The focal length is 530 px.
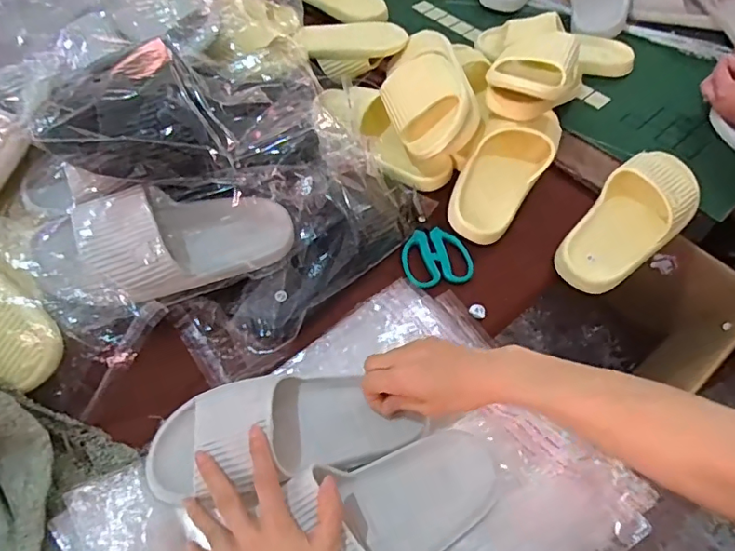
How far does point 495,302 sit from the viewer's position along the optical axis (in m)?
0.635

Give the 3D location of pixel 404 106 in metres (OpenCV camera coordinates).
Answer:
(0.050, -0.228, 0.716)

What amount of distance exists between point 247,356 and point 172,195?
18.9 centimetres

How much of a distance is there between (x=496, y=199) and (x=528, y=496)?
0.370 meters

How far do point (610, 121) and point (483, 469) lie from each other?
2.079 feet

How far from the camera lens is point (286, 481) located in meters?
0.456

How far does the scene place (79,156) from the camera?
0.498 m

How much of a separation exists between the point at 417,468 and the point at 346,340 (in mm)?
163

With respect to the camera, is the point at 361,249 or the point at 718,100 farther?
the point at 718,100

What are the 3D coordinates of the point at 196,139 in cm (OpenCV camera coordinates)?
(-17.2, -13.7, 53.5)

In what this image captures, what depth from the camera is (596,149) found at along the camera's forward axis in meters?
0.797

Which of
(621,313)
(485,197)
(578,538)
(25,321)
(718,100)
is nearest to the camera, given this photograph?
(578,538)

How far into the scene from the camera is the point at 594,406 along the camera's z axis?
381 mm

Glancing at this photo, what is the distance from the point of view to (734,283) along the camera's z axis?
2.411 ft

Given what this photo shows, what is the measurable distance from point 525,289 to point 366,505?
1.071 feet

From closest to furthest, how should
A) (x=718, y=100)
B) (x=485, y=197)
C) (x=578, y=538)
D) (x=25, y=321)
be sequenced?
(x=578, y=538) < (x=25, y=321) < (x=485, y=197) < (x=718, y=100)

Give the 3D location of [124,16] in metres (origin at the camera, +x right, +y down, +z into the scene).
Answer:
(-0.349, -0.372, 0.762)

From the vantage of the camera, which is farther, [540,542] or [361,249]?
[361,249]

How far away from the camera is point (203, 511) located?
0.461 meters

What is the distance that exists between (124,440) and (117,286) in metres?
0.154

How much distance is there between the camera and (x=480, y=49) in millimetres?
901

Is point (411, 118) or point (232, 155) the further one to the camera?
point (411, 118)

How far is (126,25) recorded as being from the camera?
2.480 feet
